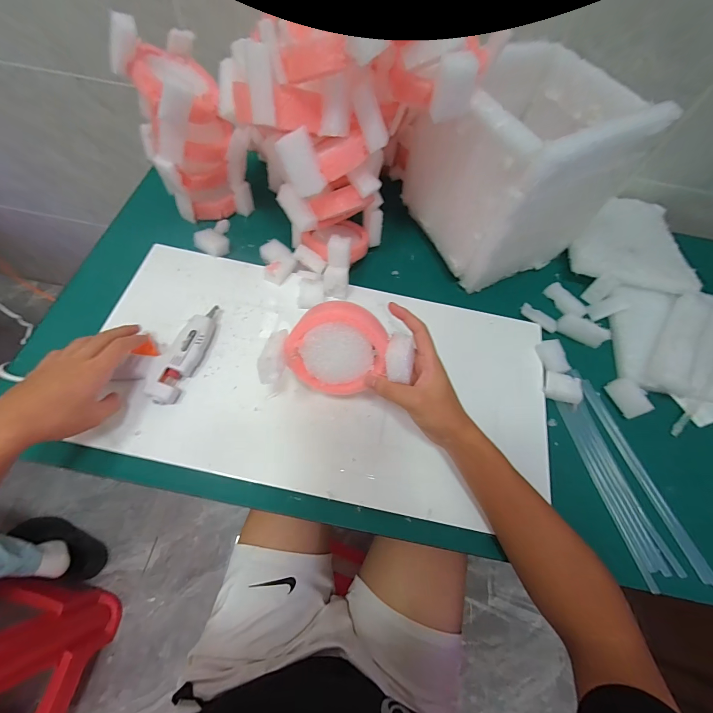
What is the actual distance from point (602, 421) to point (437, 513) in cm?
27.1

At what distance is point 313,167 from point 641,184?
0.675 metres

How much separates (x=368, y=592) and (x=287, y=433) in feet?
0.887

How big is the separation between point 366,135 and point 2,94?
0.872 meters

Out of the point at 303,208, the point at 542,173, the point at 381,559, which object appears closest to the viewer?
the point at 542,173

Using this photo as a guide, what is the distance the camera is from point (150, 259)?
51.3 centimetres

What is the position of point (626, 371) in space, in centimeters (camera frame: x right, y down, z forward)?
(38.8, 2.2, 49.6)

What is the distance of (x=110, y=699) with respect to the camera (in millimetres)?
877

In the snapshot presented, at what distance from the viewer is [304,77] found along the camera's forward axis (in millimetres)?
323

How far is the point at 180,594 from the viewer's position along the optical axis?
969mm

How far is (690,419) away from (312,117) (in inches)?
24.78

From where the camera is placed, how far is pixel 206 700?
398 millimetres

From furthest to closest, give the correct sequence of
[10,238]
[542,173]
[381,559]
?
[10,238] > [381,559] > [542,173]

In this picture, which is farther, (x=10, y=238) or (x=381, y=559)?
(x=10, y=238)

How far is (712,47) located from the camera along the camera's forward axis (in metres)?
0.470

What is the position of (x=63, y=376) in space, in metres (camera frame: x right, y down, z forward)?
(-0.286, 0.020, 0.337)

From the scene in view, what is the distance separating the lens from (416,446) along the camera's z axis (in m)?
0.420

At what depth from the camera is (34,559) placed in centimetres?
84.3

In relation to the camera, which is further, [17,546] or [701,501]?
[17,546]

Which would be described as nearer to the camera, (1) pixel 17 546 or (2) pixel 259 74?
(2) pixel 259 74

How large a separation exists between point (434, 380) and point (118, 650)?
1.183 metres

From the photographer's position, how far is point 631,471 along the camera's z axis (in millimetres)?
438

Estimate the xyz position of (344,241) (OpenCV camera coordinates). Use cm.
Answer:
(-1.6, -15.6, 46.9)
